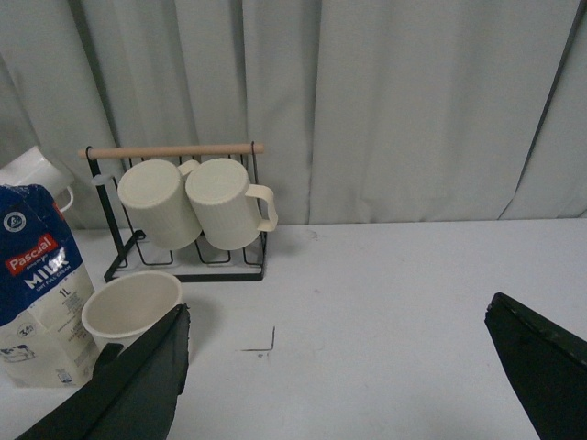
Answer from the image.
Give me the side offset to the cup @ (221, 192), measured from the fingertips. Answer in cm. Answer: Looks like 9.2 cm left.
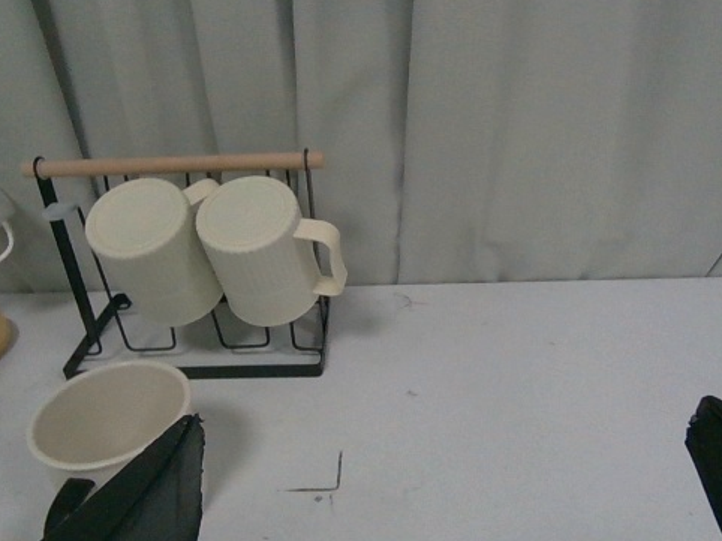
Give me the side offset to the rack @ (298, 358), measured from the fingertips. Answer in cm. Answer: Looks like 7.6 cm left.
